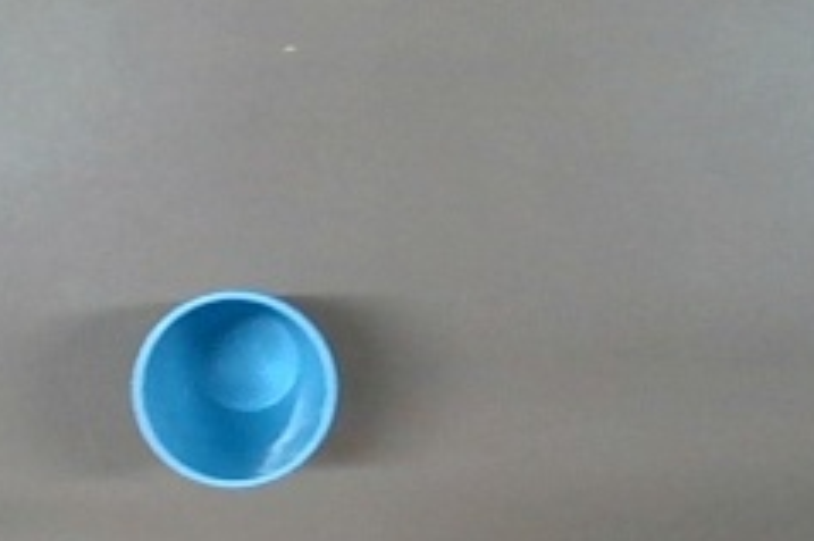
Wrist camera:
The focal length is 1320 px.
**Determine whether the light-blue cup is wider than 44mm. Answer yes or no.**
Yes

**Distance of the light-blue cup from the lens (mm)? Just the number.**
607

